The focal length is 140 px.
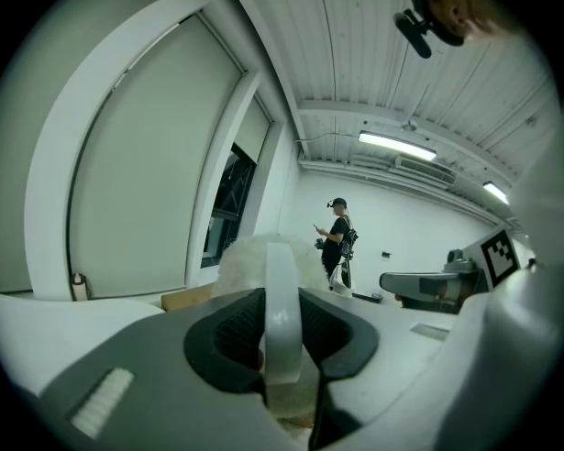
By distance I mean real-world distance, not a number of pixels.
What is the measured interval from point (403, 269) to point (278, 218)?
118.26 inches

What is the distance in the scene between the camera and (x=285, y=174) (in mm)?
2325

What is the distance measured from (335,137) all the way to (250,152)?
1.65 metres

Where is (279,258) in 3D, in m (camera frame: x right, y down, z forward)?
(-0.002, 0.026, 0.107)

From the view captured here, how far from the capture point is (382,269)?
258.6cm

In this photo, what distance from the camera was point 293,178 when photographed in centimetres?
274.2

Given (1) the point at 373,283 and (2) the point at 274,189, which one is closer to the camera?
(2) the point at 274,189

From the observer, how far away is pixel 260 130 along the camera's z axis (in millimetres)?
1661

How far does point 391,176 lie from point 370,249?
1569 mm

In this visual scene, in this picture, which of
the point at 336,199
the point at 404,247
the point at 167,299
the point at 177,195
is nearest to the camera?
the point at 167,299

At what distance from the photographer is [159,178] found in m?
0.72

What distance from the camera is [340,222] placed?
6.063 feet

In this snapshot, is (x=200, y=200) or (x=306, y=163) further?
(x=306, y=163)

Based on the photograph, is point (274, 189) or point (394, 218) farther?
point (394, 218)

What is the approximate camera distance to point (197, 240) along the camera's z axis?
3.101 feet

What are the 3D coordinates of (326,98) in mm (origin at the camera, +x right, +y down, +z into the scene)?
(612, -1765, 1468)

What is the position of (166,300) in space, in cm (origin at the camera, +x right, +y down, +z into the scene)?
(-65.8, 42.9, 59.7)

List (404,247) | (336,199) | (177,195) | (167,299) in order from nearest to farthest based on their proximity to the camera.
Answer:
(167,299) → (177,195) → (336,199) → (404,247)

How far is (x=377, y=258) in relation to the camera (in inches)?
103.87

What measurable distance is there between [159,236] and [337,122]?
2.70 meters

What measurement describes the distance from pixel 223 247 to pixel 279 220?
1.11 metres

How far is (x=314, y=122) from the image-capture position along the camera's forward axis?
1.98 m

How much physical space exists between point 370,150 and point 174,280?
11.510 ft
